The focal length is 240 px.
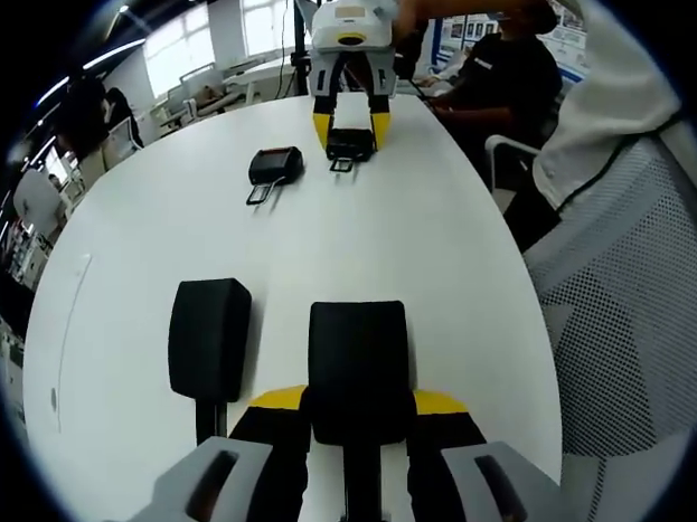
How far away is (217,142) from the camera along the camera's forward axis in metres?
0.340

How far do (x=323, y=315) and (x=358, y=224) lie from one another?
0.334 feet

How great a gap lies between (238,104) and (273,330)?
295.0cm

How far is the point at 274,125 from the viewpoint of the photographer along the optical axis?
0.350m

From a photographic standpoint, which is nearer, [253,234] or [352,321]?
[352,321]

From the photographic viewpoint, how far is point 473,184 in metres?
0.229

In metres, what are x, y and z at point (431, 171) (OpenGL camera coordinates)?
(0.092, 0.102, -0.242)

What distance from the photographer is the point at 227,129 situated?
37.9cm

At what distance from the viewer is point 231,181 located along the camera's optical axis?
249mm

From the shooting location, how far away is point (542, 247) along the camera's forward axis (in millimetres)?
158

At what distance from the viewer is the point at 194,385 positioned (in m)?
0.100

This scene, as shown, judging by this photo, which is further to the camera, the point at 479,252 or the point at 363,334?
the point at 479,252

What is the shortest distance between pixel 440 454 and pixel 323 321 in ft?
0.256

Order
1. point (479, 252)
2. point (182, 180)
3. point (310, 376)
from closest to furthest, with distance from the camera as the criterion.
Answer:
point (310, 376) → point (479, 252) → point (182, 180)

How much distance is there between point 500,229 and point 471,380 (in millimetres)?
143

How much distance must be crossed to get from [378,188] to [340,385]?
0.598 feet

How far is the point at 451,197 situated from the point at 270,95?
10.063ft

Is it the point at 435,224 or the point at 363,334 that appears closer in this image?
the point at 363,334

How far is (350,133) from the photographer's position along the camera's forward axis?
251 millimetres

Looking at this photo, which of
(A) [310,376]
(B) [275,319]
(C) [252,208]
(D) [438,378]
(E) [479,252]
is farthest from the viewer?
(C) [252,208]

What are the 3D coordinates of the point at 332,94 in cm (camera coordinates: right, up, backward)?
(-1.9, 19.7, -22.8)

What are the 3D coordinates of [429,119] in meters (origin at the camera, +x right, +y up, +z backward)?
(0.142, 0.259, -0.354)

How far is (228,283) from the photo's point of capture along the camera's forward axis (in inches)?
5.11
